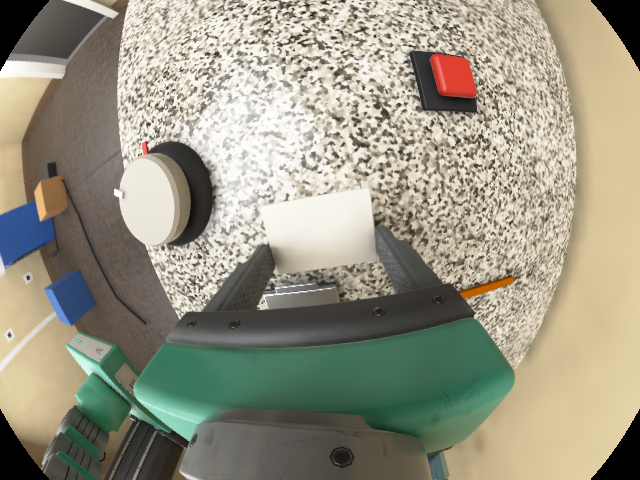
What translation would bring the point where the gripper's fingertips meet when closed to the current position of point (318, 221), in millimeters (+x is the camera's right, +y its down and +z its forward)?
(-4, -22, -11)

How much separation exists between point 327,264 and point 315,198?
5.8 centimetres

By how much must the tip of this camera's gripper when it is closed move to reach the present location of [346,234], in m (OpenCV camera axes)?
(0.019, -0.012, -0.008)

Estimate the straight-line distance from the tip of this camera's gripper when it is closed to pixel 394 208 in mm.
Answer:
94

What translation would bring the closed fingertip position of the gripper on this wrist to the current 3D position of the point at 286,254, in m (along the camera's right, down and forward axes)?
(-0.032, 0.005, 0.001)

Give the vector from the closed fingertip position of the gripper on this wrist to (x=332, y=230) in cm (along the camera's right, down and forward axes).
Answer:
(0.7, -1.5, -0.9)

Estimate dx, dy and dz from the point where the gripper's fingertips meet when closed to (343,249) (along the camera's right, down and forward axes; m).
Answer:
(0.017, 0.001, -0.003)

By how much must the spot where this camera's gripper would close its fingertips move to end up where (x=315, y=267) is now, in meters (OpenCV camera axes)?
(-0.007, 0.017, 0.004)

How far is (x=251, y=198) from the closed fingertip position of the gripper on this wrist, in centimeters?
10.0

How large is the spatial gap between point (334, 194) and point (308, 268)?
0.224 feet

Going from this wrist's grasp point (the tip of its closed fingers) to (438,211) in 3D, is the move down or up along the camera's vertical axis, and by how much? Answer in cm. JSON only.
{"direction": "up", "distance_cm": 3.9}

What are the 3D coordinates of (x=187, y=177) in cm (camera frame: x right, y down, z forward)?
(-14.1, -6.6, 19.6)

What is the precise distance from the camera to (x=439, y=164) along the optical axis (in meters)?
0.201

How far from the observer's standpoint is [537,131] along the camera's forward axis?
16.7 cm

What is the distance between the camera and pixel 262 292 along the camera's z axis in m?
0.152

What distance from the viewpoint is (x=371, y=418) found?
0.107 feet

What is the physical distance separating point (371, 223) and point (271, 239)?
0.084 meters

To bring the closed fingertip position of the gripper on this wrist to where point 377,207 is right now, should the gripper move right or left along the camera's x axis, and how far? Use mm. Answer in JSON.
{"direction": "right", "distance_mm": 58}

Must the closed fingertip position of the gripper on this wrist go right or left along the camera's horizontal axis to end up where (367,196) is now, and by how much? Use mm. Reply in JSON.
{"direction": "right", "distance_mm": 34}

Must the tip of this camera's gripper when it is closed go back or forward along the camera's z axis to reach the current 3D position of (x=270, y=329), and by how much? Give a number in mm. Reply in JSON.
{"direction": "back", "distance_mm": 120}
